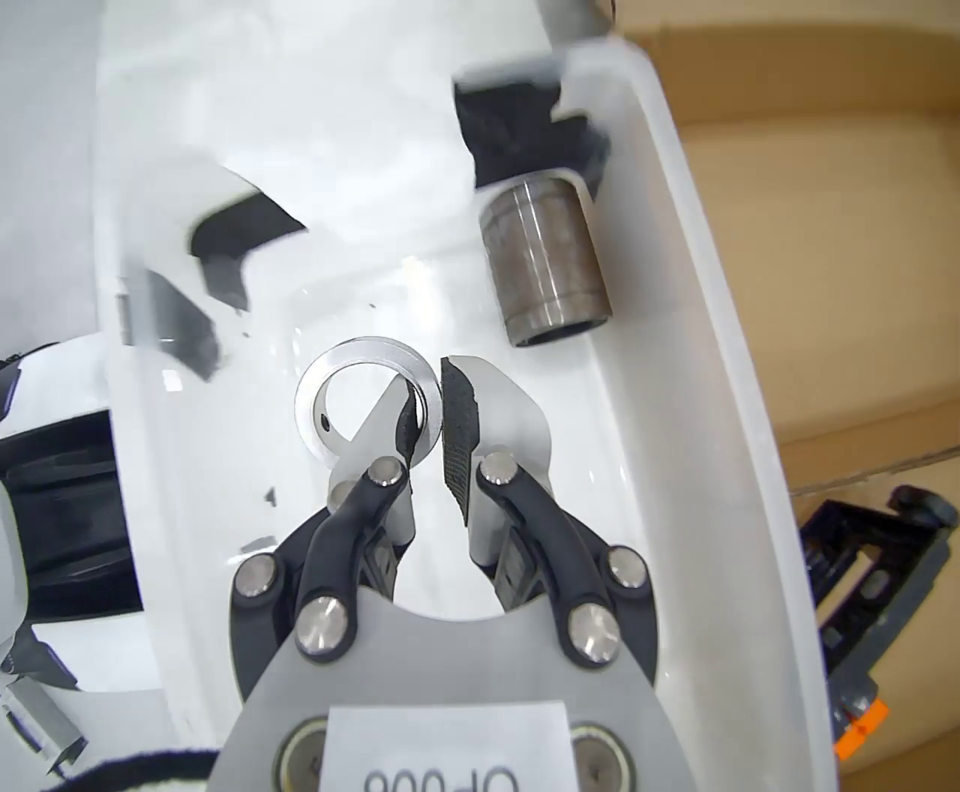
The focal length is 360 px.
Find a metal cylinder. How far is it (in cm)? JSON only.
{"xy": [551, 292], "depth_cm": 15.7}
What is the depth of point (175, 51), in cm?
23.6
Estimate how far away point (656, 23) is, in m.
0.15
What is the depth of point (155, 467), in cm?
21.2
